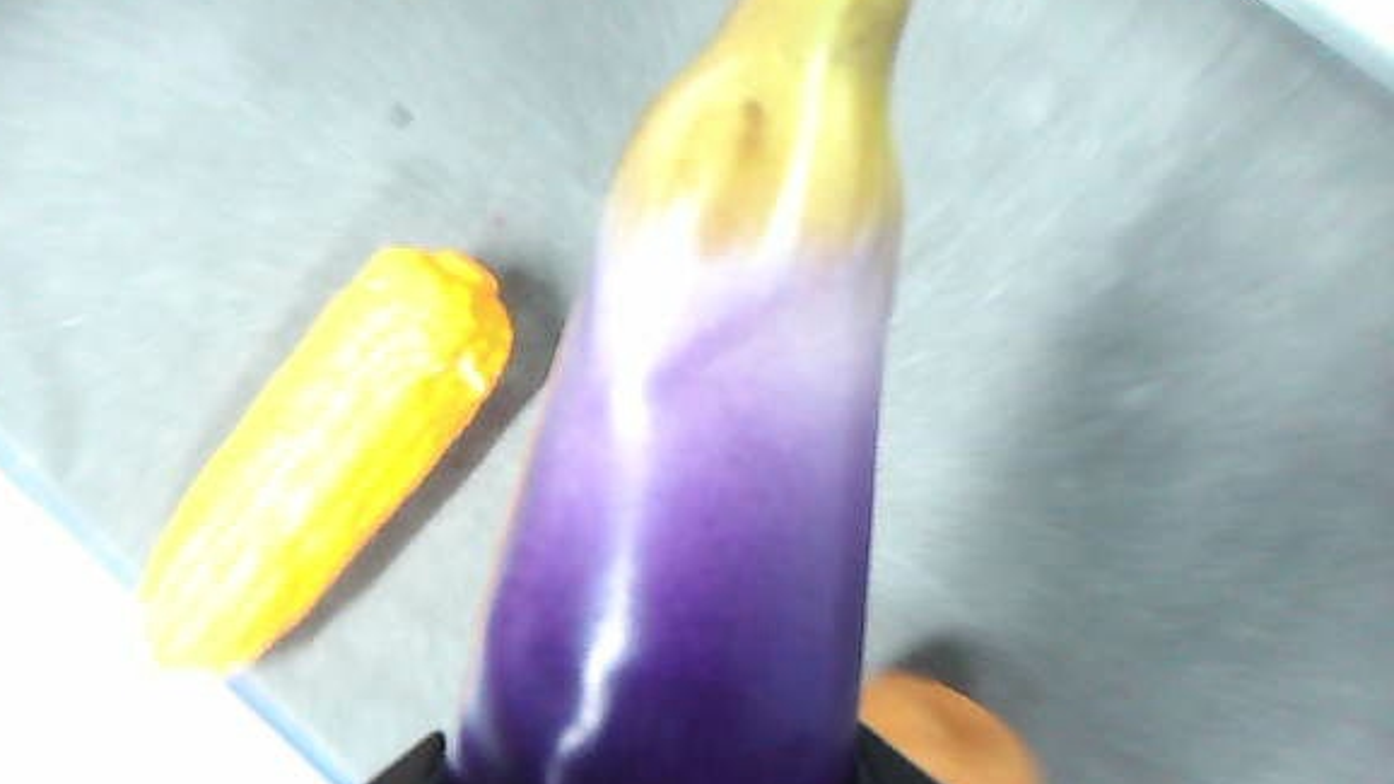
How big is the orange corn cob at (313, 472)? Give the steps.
Real span ~ 12.9 cm
Edges: (167, 662), (475, 263)
Span in pixels = sqrt((475 - 167)**2 + (662 - 263)**2) = 504 px
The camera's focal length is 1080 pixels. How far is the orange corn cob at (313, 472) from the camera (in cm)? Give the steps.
Depth = focal length * real span / span in pixels = 1080 * 12.9 / 504 = 27.6 cm
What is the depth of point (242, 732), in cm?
30.3
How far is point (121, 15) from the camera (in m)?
0.33
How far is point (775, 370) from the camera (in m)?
0.10
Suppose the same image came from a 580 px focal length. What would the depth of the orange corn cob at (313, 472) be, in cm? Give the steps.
Depth = focal length * real span / span in pixels = 580 * 12.9 / 504 = 14.8 cm
